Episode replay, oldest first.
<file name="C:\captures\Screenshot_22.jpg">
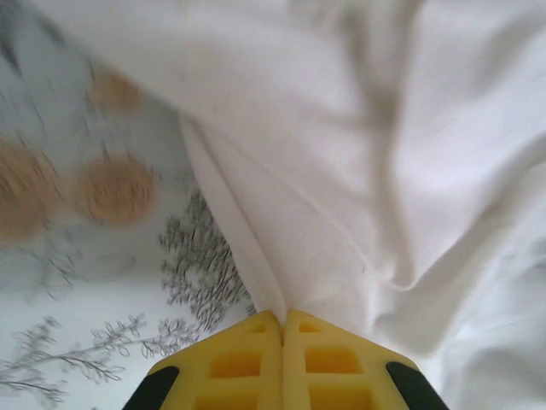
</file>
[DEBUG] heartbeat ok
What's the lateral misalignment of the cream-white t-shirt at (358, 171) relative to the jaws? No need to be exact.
That's 34 millimeters to the right.

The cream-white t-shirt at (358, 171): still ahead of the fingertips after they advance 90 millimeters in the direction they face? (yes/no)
No

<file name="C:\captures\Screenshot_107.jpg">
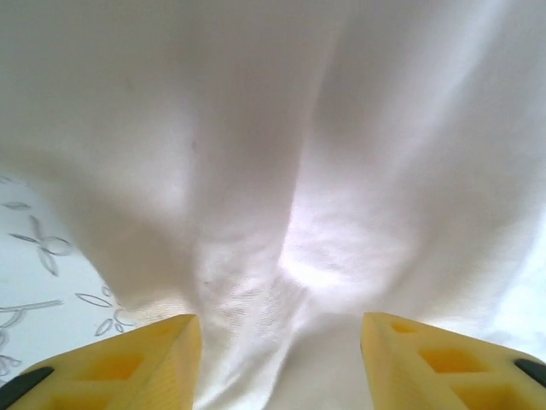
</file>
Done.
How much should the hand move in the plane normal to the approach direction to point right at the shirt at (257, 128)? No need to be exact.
Needs 7 millimeters to the left and 52 millimeters up to point at the shirt at (257, 128).

